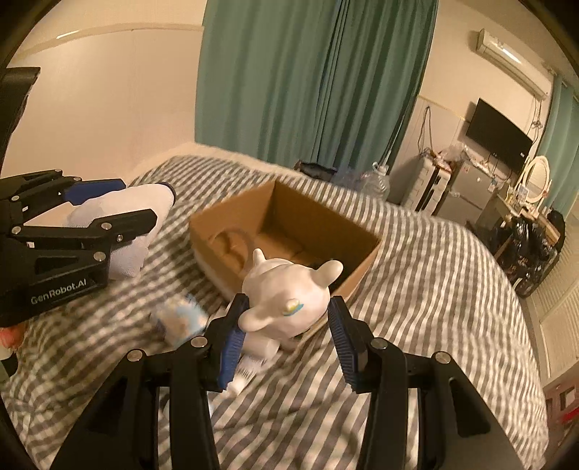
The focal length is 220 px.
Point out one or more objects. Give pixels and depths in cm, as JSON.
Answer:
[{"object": "pale blue-white packet", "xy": [181, 318], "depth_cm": 25.2}, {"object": "open cardboard box", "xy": [290, 213], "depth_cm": 41.4}]

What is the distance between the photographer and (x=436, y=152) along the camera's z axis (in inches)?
65.78

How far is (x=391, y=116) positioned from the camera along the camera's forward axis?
1.785m

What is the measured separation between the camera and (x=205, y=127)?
947 millimetres

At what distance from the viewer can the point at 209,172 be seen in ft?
1.837

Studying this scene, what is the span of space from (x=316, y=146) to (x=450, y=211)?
1517 millimetres

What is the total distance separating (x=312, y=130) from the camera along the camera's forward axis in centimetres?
209.8

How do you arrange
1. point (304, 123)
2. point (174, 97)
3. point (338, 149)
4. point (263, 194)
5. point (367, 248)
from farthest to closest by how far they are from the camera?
point (338, 149)
point (304, 123)
point (174, 97)
point (263, 194)
point (367, 248)

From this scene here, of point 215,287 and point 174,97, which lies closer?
point 215,287

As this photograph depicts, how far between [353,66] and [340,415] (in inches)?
97.66

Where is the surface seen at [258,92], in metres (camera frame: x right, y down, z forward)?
(-0.191, -0.949, 1.168)

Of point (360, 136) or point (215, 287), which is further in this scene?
point (360, 136)

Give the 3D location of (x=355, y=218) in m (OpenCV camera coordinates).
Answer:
(0.151, -0.055, 0.488)

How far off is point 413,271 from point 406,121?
206.2 centimetres

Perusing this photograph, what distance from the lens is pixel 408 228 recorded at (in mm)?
427

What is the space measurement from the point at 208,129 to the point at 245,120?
326 millimetres

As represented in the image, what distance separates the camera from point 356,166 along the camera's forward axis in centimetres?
219.9

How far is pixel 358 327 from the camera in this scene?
8.6 centimetres
